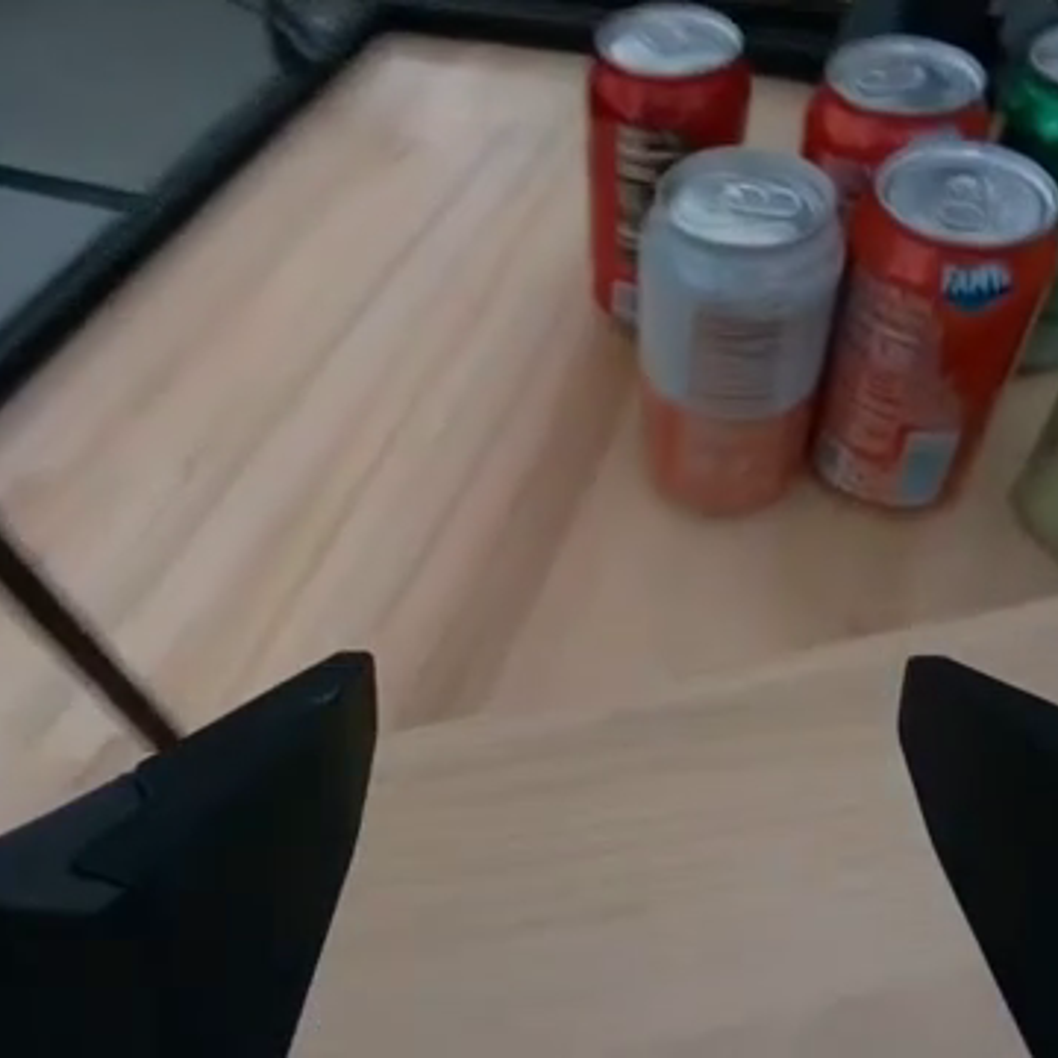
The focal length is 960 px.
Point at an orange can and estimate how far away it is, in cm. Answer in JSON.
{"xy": [930, 289], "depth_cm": 28.6}
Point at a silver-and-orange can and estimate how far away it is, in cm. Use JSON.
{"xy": [733, 333], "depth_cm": 29.9}
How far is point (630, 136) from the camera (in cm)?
35.8
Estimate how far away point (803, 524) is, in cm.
37.0
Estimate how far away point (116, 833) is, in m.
0.06
